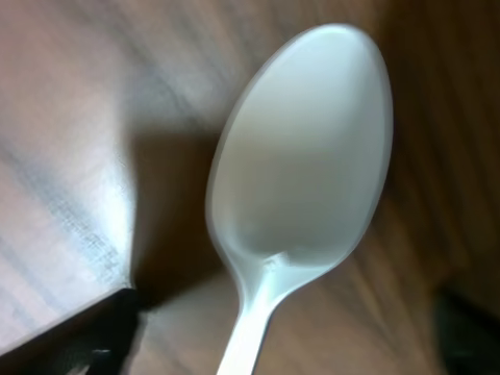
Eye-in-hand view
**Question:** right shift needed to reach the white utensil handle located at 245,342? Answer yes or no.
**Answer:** no

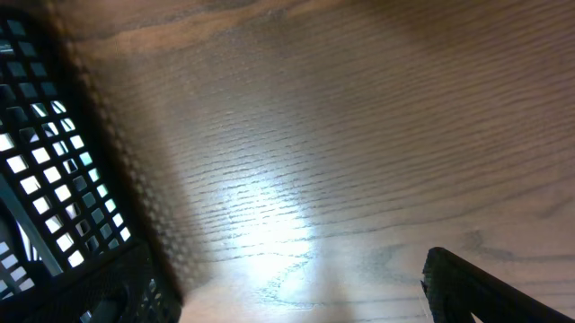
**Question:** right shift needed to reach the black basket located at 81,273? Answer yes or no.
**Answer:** no

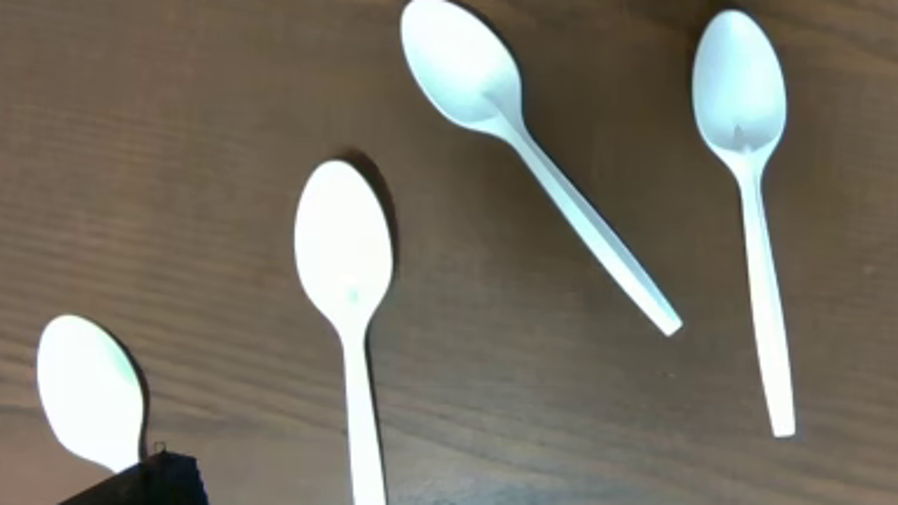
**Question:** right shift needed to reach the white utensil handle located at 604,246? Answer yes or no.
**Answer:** yes

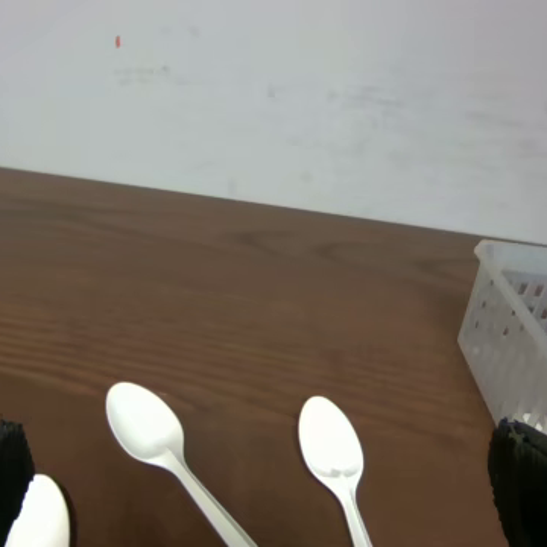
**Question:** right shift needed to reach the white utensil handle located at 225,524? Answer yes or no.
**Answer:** no

